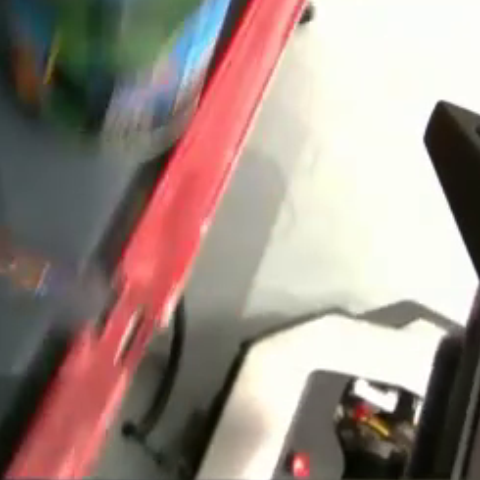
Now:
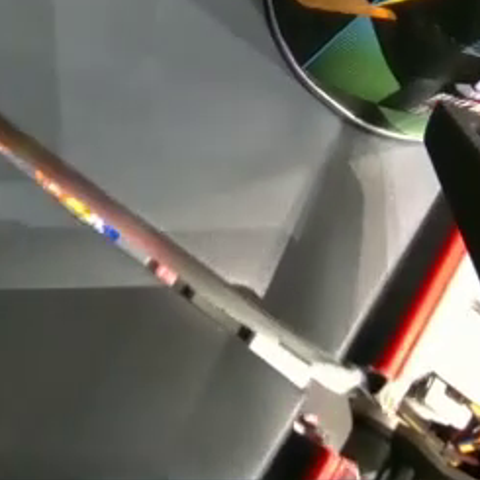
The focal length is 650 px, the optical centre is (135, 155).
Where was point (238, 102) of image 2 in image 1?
[4, 140]
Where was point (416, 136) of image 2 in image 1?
[125, 139]
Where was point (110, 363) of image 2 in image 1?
out of view
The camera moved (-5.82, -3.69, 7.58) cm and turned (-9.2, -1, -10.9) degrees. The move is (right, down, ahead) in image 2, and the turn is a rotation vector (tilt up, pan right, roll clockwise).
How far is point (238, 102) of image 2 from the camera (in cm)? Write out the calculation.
Match in image 1: (4, 140)
Lens distortion: small
Corrected for the turn = (4, 140) rotated by (9.2, 1, 10.9) degrees = (29, 11)
Parallax in x = 29 - 238 = -209 px
Pixels from centre = 29 - 135 = -106 px
Depth = (focal length * move right - pixels from centre * move ahead) / parallax = (650 * (-5.82) - (-106) * 7.58) / (-209) = (-3783 - (-803.48)) / (-209) = -2979.52 / (-209) = 14.3 cm
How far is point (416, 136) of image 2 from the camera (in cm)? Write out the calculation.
Match in image 1: (125, 139)
Lens distortion: small
Corrected for the turn = (125, 139) rotated by (9.2, 1, 10.9) degrees = (150, 33)
Parallax in x = 150 - 416 = -266 px
Pixels from centre = 150 - 135 = 15 px
Depth = (focal length * move right - pixels from centre * move ahead) / parallax = (650 * (-5.82) - 15 * 7.58) / (-266) = (-3783 - 113.7) / (-266) = -3896.7 / (-266) = 14.6 cm
